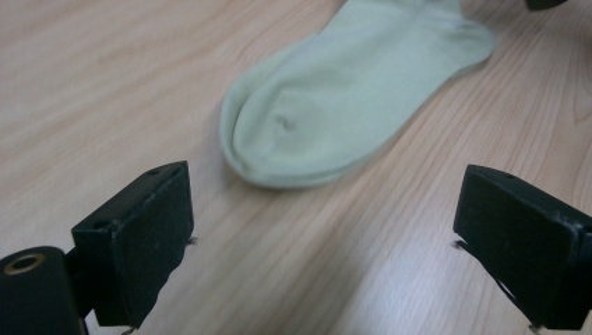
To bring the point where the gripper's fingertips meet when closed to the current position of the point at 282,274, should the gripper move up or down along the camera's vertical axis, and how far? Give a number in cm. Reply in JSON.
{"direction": "down", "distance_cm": 3.6}

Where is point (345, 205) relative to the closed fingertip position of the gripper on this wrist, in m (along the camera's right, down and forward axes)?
(0.013, 0.010, 0.027)

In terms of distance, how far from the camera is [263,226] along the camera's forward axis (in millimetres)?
131

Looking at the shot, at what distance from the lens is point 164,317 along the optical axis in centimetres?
11.1

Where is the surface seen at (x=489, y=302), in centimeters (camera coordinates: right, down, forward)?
(8.3, 5.8, 12.9)

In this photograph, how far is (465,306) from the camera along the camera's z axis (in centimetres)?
12.7

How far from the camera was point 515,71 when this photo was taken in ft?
0.662

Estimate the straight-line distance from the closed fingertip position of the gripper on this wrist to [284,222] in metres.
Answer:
0.030

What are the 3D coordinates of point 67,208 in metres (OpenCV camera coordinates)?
(-0.095, 0.017, 0.124)

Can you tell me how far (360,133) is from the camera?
0.159m

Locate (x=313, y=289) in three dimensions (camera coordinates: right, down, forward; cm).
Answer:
(0.7, 4.9, 12.3)

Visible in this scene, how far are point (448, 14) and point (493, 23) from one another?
5.0 cm

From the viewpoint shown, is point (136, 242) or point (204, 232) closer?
point (136, 242)

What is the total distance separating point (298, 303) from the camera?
119 millimetres

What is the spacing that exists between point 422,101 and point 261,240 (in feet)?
0.396

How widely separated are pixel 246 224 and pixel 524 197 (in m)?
0.098

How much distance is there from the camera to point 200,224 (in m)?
0.129

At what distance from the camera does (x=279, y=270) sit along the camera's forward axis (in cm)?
12.4

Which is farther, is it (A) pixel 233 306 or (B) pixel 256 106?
(B) pixel 256 106

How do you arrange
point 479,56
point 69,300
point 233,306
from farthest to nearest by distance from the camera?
point 479,56, point 233,306, point 69,300

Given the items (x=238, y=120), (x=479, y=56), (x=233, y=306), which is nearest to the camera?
(x=233, y=306)

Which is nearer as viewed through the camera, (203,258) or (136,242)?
(136,242)

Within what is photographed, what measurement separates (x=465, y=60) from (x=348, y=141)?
101mm

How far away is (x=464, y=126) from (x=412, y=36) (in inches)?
2.50

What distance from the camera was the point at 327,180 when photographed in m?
0.143

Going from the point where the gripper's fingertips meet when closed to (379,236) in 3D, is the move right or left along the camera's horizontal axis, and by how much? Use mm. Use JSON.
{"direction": "right", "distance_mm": 28}

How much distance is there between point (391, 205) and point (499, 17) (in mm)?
191
